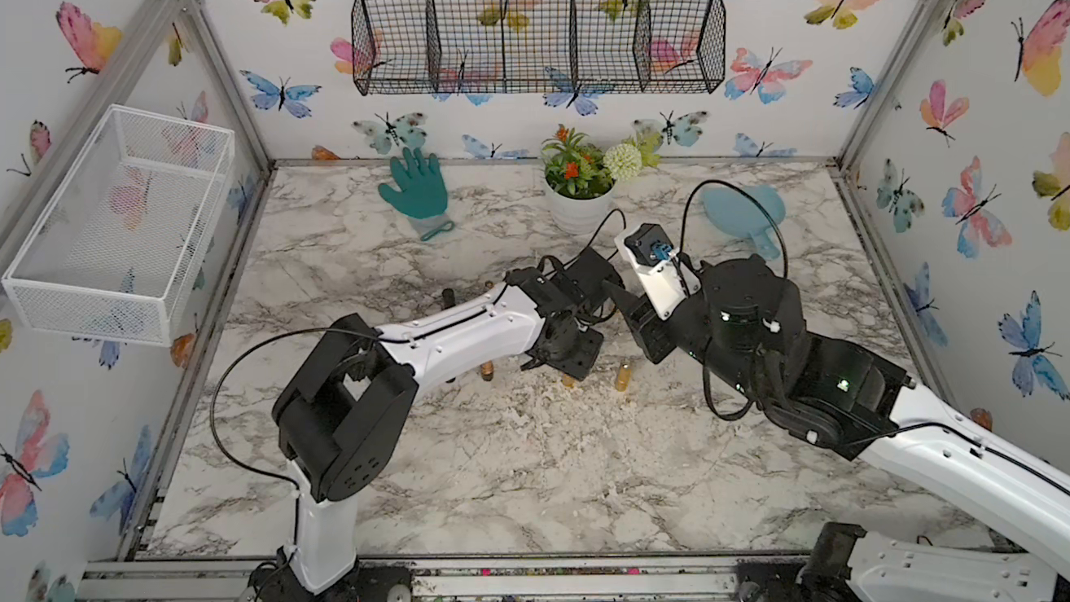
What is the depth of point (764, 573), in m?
0.774
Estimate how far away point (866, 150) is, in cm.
121.3
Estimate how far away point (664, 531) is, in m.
0.810
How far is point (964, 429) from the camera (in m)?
0.456
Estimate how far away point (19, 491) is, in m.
0.687
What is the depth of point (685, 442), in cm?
88.1
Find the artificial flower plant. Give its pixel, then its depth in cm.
(574, 166), 100.0 cm
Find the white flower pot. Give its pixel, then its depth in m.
(581, 216), 1.074 m
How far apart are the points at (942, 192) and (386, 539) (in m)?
0.988
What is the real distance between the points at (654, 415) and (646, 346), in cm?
35.7
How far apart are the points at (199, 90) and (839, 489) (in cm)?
118.4
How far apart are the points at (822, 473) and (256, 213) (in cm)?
107.4
